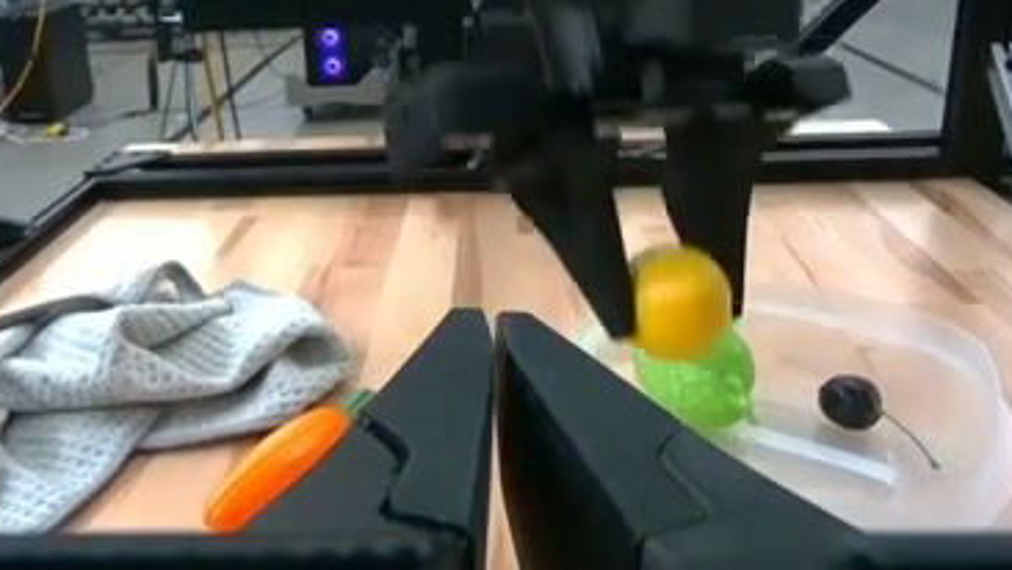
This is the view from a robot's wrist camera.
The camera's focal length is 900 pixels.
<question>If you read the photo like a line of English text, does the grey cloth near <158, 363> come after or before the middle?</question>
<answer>before</answer>
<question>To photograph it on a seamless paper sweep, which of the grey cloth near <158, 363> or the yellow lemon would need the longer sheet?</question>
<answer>the grey cloth</answer>
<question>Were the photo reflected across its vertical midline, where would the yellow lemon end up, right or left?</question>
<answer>left</answer>
